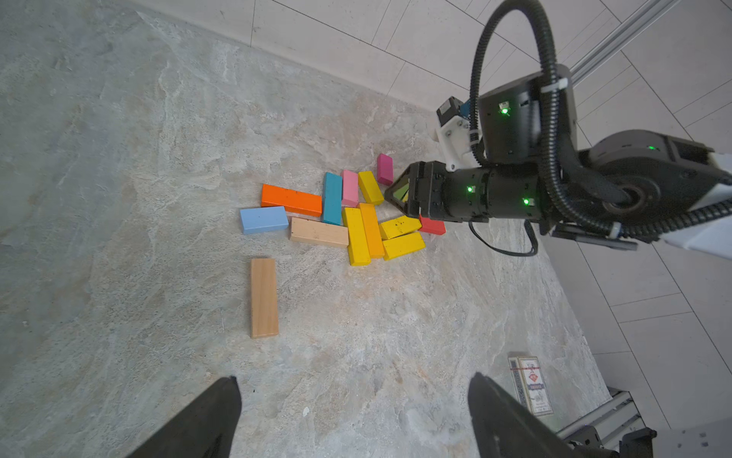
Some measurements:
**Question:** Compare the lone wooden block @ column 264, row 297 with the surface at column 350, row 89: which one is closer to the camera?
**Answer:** The lone wooden block @ column 264, row 297

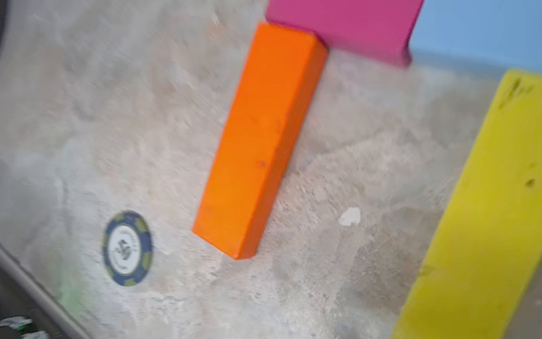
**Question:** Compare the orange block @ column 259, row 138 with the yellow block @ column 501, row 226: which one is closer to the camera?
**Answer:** The yellow block

